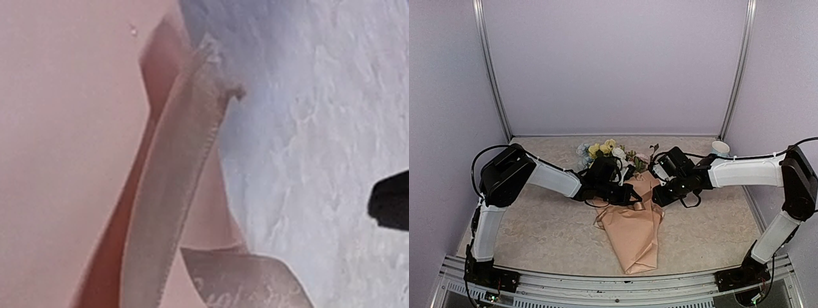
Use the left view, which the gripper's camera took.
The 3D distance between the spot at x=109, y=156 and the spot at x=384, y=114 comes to 267 millimetres.
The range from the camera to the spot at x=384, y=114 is 332 millimetres.
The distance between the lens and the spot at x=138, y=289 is 100 millimetres.
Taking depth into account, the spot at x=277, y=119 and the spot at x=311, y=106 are 36 millimetres apart.
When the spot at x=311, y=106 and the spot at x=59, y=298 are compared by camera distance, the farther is the spot at x=311, y=106.
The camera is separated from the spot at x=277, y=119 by 218 millimetres.
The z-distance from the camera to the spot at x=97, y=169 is 96 millimetres.
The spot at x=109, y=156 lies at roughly 99 millimetres from the camera.
